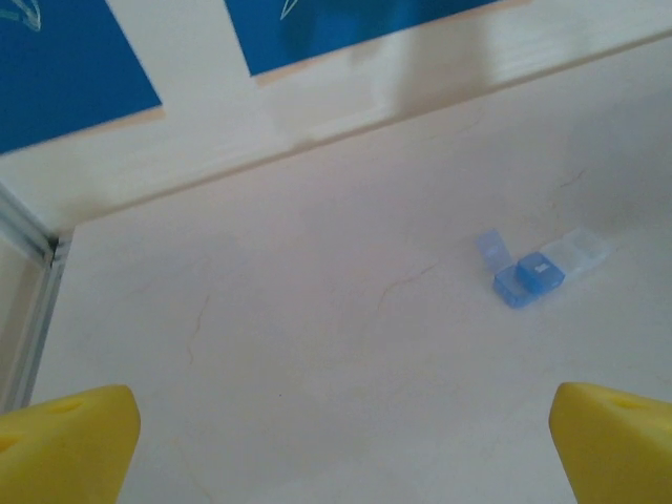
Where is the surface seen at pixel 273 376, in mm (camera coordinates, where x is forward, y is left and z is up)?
(407, 62, -123)

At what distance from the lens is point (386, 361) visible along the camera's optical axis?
396mm

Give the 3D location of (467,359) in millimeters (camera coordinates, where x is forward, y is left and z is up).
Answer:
(382, -122, -100)

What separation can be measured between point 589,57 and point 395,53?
342 millimetres

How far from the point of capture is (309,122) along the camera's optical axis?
2.047 feet

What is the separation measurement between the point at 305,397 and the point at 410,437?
0.102 metres

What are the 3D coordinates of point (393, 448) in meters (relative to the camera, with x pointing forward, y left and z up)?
(0.344, -0.047, -0.165)

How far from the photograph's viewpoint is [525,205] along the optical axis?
0.489m

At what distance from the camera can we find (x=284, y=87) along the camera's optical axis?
578mm

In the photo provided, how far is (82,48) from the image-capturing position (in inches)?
19.11

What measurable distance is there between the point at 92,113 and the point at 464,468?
59.1 centimetres

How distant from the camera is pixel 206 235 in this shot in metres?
0.557

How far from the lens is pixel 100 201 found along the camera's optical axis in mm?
628

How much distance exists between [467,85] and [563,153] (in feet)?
0.650

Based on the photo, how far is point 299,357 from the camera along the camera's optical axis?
41.5 centimetres

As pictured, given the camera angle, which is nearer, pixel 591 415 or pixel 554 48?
pixel 591 415

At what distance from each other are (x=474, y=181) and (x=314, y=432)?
0.360 meters

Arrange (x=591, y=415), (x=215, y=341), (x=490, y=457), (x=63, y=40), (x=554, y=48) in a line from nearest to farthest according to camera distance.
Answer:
(x=591, y=415), (x=490, y=457), (x=215, y=341), (x=63, y=40), (x=554, y=48)

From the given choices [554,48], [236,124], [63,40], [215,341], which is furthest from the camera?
[554,48]

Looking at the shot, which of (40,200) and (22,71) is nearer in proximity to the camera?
(22,71)

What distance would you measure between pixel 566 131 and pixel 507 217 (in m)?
0.185

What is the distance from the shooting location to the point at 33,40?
468mm

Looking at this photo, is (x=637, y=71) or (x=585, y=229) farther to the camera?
(x=637, y=71)
